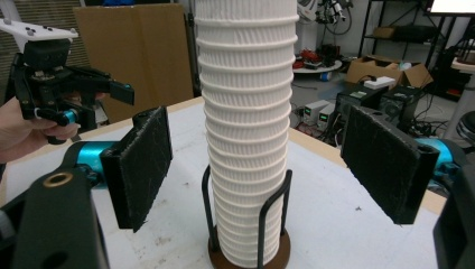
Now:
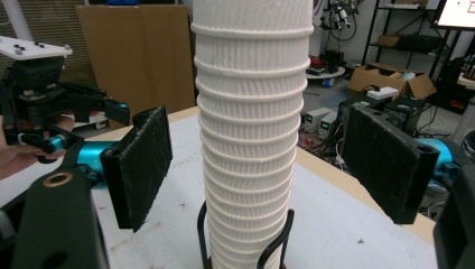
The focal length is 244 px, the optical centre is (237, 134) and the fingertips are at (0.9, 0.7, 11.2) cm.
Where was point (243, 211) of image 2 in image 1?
[244, 173]
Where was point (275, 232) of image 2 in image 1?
[274, 186]
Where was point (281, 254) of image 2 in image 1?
[282, 216]
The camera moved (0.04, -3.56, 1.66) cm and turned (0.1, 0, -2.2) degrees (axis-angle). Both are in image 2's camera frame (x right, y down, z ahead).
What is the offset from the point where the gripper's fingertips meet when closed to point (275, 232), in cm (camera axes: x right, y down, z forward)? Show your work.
In image 1: (274, 186)
Lens distortion: small
Corrected for the turn = (274, 186) rotated by (-0.1, 0, 2.2) degrees = (272, 188)
Parallax in y = 188 - 232 = -44 px
Pixels from centre = 188 - 134 = 54 px
Depth = (focal length * move down - pixels from centre * move ahead) / parallax = (244 * (-3.56) - 54 * 1.66) / (-44) = (-868.64 - 89.64) / (-44) = -958.28 / (-44) = 21.8 cm
Right of the camera = (x - centre x) * depth / focal length = (275 - 237) * 21.8 / 244 = 3.4 cm
Down from the camera = (y - centre y) * depth / focal length = (232 - 134) * 21.8 / 244 = 8.8 cm
Offset = (right, down, depth) - fingertips = (3.4, 8.8, 21.8) - (0.9, 0.7, 11.2) = (2.5, 8.1, 10.6) cm
Would the fingertips close on that exact spot? no
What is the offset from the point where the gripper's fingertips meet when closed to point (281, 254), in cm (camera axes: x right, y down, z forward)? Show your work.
In image 1: (282, 216)
Lens distortion: small
Corrected for the turn = (282, 216) rotated by (-0.1, 0, 2.2) degrees = (279, 218)
Parallax in y = 218 - 254 = -36 px
Pixels from centre = 218 - 134 = 84 px
Depth = (focal length * move down - pixels from centre * move ahead) / parallax = (244 * (-3.56) - 84 * 1.66) / (-36) = (-868.64 - 139.44) / (-36) = -1008.08 / (-36) = 28.0 cm
Right of the camera ~ 5.1 cm
Down from the camera ~ 14.0 cm
Offset = (right, down, depth) - fingertips = (5.1, 14.0, 28.0) - (0.9, 0.7, 11.2) = (4.2, 13.3, 16.8) cm
Would the fingertips close on that exact spot? no
